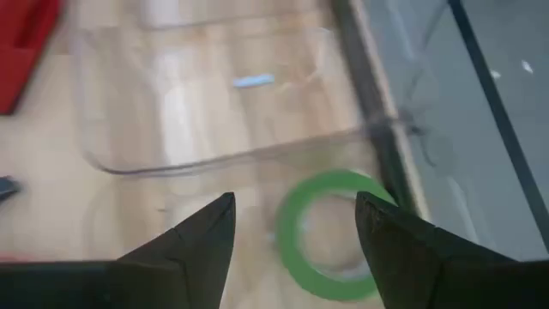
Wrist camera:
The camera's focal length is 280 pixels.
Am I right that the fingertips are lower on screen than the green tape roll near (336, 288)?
no
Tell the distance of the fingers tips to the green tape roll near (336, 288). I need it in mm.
184mm
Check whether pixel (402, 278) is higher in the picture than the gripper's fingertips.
no
